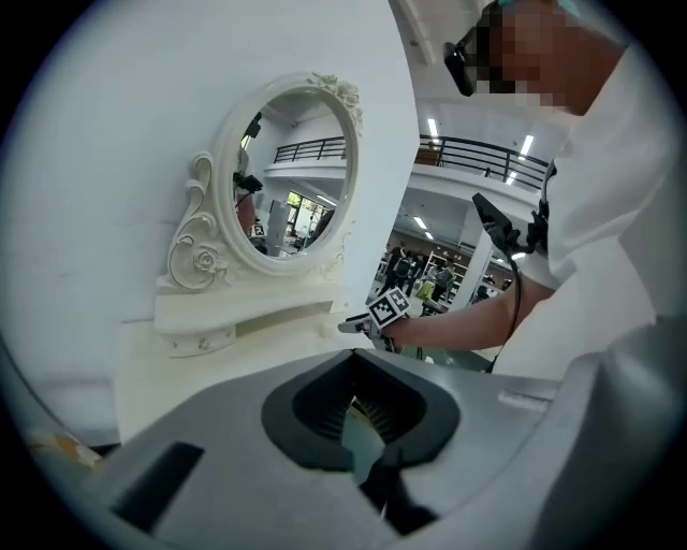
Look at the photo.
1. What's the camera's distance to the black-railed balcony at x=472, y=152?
2.290 m
